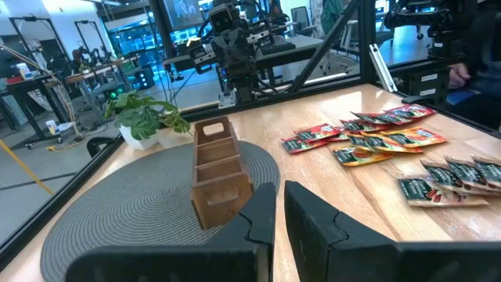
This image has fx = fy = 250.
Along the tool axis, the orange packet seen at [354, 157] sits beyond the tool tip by 0.249 meters.
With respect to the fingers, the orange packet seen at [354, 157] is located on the right.
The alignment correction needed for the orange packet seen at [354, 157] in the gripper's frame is 0.139 meters right and 0.091 meters down.
